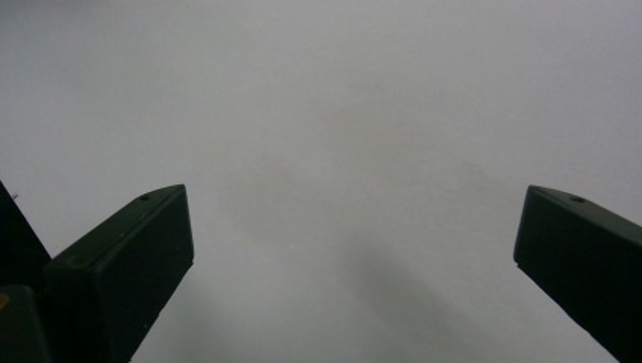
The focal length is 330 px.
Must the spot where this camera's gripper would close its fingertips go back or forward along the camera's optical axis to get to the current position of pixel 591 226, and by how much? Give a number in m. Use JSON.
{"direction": "back", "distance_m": 0.044}

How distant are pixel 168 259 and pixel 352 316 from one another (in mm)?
95

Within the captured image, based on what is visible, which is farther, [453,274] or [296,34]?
[296,34]

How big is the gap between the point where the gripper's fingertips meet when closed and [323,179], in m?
0.07

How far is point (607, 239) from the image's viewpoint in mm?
65

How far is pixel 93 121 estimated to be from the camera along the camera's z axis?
20.6cm

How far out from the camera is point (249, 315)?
15.1 centimetres

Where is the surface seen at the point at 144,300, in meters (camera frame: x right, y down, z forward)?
(-0.037, 0.025, 0.069)

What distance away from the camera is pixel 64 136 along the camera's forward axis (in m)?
0.20

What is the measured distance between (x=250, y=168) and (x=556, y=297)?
145 mm

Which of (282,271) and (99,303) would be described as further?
(282,271)

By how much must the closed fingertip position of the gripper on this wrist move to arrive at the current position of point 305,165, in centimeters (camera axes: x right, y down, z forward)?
(-1.7, -1.5, 6.8)

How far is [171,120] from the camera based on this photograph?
7.92 inches

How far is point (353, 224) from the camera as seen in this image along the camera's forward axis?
16.5 centimetres

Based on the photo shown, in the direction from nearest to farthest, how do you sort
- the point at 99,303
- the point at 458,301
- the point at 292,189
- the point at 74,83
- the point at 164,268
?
1. the point at 99,303
2. the point at 164,268
3. the point at 458,301
4. the point at 292,189
5. the point at 74,83

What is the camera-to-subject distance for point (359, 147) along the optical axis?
183 millimetres

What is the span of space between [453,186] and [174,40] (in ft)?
0.69

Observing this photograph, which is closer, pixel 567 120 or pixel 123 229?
pixel 123 229

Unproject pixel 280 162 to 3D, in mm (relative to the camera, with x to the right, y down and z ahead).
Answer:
(-22, -10, 183)

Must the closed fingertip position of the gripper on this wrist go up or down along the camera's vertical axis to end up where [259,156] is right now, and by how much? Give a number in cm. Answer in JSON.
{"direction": "up", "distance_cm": 2.0}

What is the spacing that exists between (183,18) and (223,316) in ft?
0.69

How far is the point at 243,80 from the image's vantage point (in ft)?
0.69

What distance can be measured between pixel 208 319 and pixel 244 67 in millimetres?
153

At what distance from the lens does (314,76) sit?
208mm

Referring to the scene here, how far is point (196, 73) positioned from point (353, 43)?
10.6 centimetres

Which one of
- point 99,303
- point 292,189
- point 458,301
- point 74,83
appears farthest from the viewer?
point 74,83

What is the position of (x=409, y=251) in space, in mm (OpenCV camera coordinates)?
(43, 34, 158)
